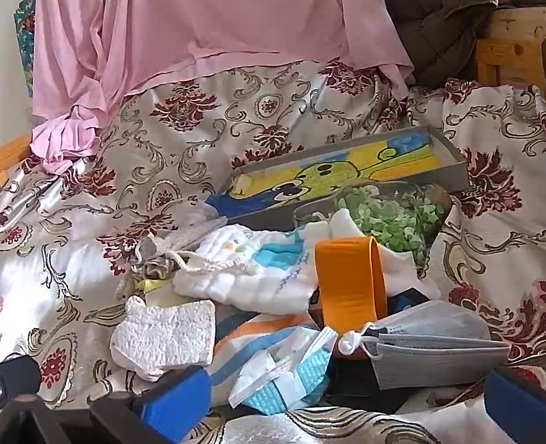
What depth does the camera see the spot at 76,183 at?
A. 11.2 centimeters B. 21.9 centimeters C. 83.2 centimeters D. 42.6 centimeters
C
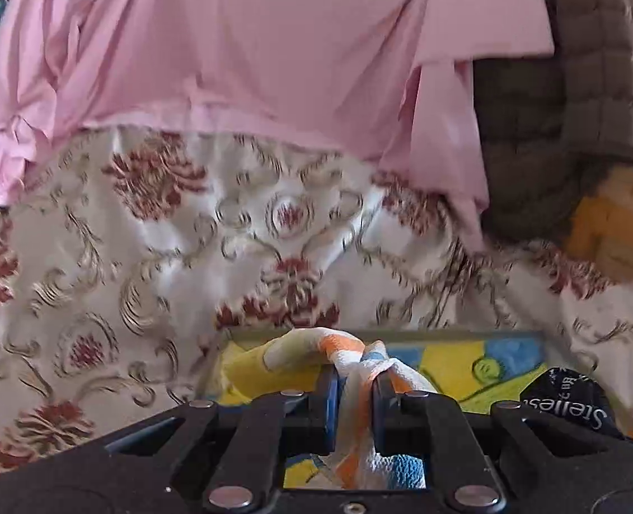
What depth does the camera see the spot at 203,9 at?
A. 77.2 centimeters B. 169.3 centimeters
A
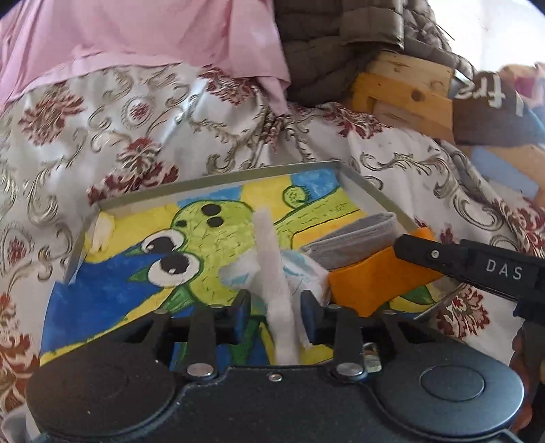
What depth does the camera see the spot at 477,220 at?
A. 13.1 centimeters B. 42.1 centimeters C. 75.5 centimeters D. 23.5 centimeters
D
